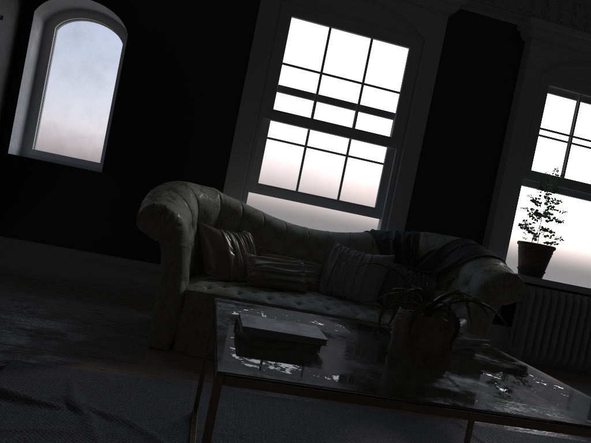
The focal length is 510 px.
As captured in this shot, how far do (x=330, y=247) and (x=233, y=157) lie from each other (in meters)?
1.27

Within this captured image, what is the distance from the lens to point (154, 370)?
2.94 m

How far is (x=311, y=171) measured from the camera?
16.6 feet

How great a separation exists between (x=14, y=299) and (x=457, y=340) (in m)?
3.26

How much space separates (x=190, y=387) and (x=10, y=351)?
1.00 meters

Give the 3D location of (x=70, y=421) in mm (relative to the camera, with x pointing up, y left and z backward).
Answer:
(-785, 930, -2116)

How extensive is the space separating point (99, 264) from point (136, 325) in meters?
1.24

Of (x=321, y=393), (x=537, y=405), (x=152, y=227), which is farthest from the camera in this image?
(x=152, y=227)

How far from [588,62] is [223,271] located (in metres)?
4.48

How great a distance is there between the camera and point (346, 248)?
4.34 metres

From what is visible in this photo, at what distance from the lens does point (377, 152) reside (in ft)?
16.9

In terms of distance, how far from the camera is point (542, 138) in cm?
538

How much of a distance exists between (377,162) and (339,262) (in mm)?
1407

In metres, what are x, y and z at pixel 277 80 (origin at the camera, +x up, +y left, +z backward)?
(1.45, 0.17, -4.89)

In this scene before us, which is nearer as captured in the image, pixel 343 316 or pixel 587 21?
pixel 343 316

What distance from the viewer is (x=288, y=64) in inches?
194

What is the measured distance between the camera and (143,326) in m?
3.83

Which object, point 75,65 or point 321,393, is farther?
point 75,65

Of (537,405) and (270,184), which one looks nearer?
(537,405)

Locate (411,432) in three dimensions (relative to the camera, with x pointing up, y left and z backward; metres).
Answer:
(-1.08, -0.63, -2.75)

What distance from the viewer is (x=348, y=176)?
5131mm

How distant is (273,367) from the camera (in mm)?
1514

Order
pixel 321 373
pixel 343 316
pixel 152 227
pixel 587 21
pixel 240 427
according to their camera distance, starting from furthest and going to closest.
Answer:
pixel 587 21, pixel 343 316, pixel 152 227, pixel 240 427, pixel 321 373
